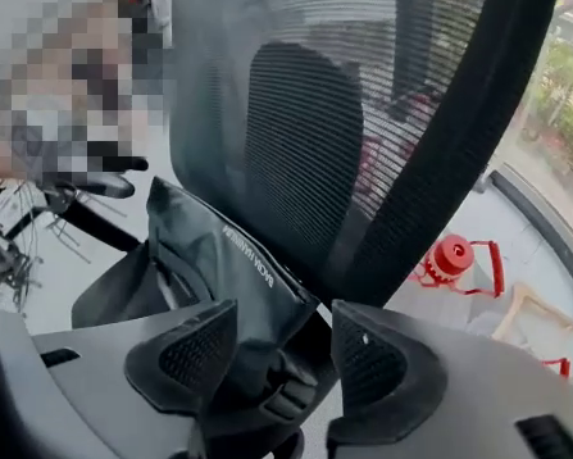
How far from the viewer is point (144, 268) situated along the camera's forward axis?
0.38 metres

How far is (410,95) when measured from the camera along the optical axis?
0.09m

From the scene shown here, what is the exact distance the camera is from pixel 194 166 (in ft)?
1.00

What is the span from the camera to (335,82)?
111mm

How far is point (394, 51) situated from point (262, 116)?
126mm

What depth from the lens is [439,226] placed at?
0.10 metres

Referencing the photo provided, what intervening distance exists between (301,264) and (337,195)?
91 millimetres

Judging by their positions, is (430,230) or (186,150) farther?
(186,150)

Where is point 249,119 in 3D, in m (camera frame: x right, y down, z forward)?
(-0.039, -0.114, 0.180)

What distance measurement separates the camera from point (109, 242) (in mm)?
375

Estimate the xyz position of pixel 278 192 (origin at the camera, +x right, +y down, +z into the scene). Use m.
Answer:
(-0.008, -0.036, 0.190)

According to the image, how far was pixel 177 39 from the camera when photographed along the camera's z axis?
21.5 cm

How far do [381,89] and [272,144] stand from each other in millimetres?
106

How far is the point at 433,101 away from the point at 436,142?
0.076ft

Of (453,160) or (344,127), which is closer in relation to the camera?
(453,160)

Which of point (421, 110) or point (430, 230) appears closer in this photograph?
point (421, 110)

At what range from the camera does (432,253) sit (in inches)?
11.44
